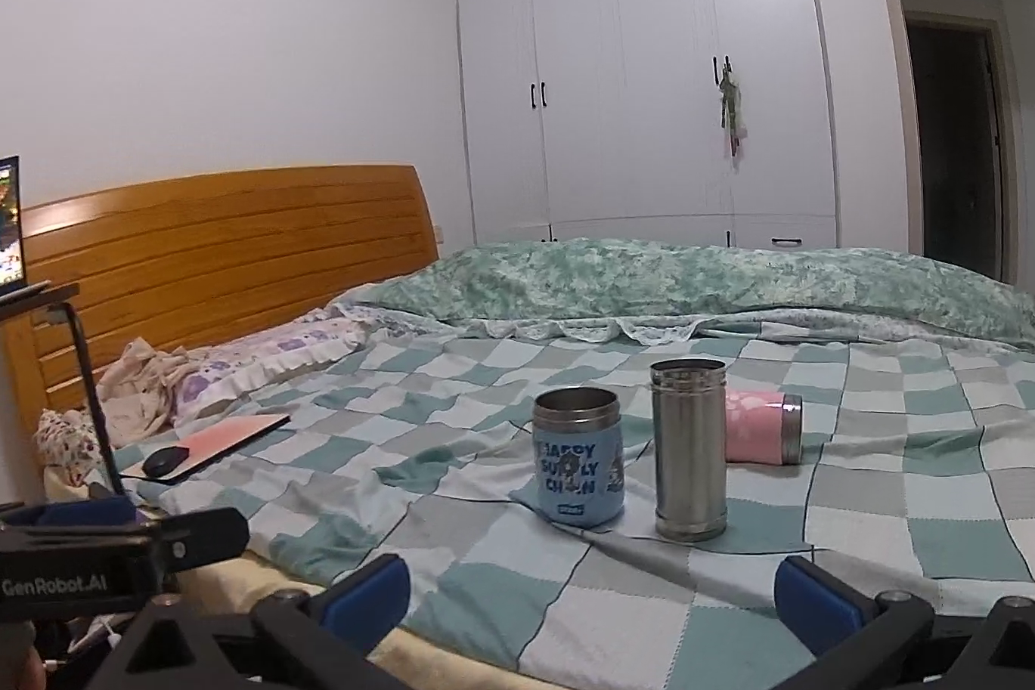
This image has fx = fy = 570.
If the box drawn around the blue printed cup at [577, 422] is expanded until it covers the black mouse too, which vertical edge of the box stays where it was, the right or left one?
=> right
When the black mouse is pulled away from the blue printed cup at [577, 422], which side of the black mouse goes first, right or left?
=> left
